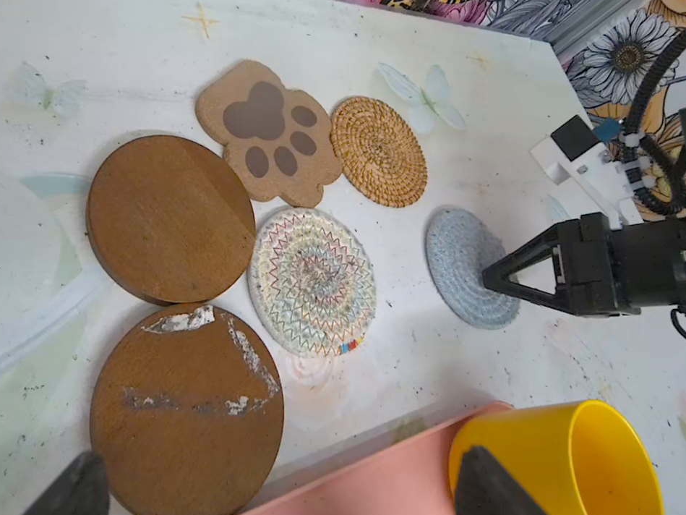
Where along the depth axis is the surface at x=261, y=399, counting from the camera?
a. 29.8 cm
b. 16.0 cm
a. 29.8 cm
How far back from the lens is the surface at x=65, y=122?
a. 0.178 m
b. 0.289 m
b. 0.289 m
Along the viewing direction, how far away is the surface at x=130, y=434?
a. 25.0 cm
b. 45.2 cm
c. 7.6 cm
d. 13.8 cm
a. 25.0 cm
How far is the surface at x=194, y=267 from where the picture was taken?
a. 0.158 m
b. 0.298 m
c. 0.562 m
b. 0.298 m
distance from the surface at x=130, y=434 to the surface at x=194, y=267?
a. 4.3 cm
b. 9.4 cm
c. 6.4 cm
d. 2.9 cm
b. 9.4 cm
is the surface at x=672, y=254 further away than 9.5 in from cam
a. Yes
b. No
a. Yes
